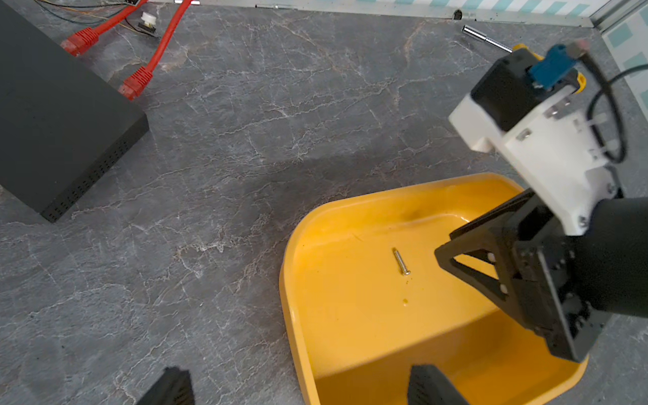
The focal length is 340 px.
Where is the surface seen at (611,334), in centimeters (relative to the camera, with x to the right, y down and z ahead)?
(30.7, 13.3, 39.6)

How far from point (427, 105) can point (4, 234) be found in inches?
16.11

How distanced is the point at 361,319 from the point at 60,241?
0.783 feet

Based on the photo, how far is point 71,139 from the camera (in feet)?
0.748

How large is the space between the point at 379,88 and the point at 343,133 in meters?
0.078

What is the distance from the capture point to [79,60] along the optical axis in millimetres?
271

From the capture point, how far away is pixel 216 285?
0.260 meters

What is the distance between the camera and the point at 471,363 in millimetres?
319

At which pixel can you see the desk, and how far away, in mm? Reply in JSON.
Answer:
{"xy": [67, 296], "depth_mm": 221}

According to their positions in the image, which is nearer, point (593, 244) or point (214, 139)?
point (593, 244)

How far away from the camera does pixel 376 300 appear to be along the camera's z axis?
303 millimetres

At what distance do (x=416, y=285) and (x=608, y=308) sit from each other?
5.70 inches

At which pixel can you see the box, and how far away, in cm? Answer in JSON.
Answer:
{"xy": [357, 349], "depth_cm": 28.3}

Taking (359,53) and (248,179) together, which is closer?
(248,179)

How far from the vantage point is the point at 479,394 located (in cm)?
28.5

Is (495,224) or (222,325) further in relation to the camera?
(222,325)

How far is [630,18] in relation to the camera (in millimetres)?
642

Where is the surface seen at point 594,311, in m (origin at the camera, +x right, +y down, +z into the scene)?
(0.148, 0.056, 0.202)

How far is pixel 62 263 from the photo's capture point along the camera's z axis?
0.739ft
